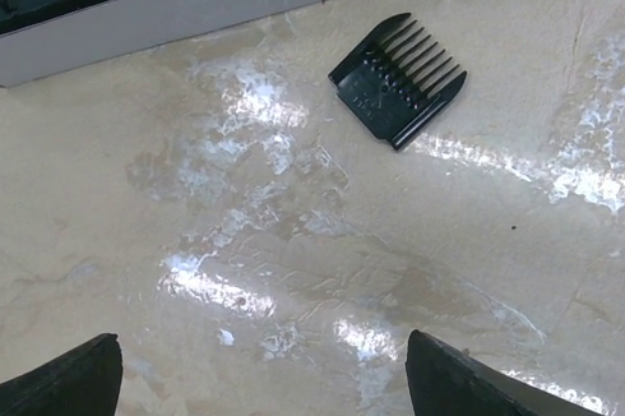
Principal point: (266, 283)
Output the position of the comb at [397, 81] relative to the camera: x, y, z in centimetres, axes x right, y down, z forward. (6.0, -9.3, 23.0)
